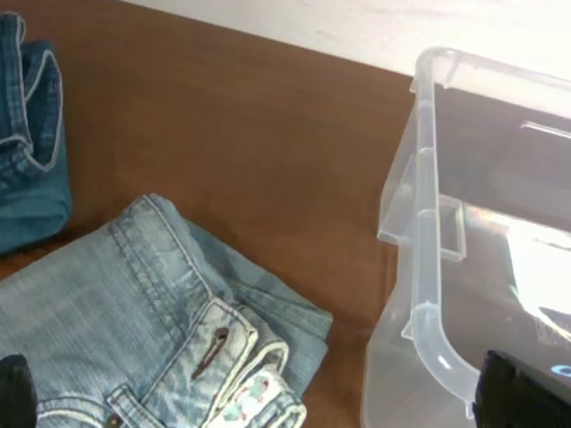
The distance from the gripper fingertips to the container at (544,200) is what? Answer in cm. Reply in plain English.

It's 41.5 centimetres.

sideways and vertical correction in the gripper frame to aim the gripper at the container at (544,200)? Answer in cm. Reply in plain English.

The gripper should go 26.0 centimetres to the right and 9.7 centimetres down.

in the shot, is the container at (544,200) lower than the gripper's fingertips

No.

